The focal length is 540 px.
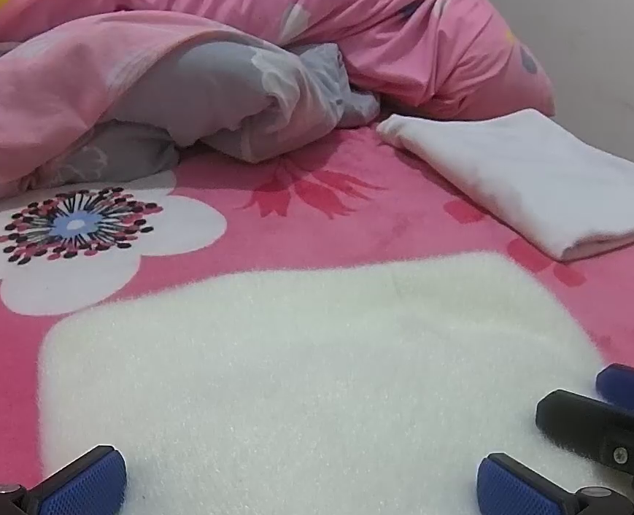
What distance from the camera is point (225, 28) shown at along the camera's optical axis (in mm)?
483

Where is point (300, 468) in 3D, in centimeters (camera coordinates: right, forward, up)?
(-0.5, 14.6, -5.9)

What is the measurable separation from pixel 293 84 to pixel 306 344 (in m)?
0.33

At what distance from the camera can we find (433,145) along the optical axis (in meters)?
0.56

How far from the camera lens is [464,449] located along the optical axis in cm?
15.7

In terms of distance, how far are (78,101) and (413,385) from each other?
0.40 meters

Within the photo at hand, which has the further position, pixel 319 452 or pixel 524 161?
pixel 524 161

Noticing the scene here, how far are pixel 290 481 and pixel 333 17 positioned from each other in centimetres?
63.4

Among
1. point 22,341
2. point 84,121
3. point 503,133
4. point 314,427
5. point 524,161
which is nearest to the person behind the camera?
point 314,427

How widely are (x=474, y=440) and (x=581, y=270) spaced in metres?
0.30

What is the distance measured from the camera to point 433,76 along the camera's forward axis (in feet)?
2.37

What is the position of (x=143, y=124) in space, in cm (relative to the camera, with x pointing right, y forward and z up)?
(-16.4, 49.8, 13.1)

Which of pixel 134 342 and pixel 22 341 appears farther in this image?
pixel 22 341

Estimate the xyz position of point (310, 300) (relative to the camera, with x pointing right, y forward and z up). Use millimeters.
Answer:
(-3, 233, -18)

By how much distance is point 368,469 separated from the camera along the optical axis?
0.15 meters

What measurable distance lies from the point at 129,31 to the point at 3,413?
350mm

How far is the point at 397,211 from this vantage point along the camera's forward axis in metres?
0.48

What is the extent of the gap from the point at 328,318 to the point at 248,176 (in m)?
0.33

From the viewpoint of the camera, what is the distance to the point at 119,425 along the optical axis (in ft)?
0.54

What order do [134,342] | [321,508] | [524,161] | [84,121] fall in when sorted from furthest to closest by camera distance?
1. [524,161]
2. [84,121]
3. [134,342]
4. [321,508]

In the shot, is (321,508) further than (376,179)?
No

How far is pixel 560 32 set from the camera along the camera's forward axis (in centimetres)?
148.2

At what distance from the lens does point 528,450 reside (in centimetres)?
16.0
